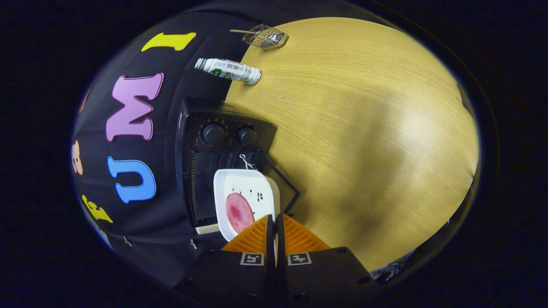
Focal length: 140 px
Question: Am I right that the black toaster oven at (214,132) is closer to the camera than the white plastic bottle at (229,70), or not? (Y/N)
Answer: Y.

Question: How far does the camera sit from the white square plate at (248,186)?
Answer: 18.5 cm.

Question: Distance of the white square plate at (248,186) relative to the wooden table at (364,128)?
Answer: 19.8 cm.

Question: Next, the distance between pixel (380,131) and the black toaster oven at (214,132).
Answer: 25.4 cm.

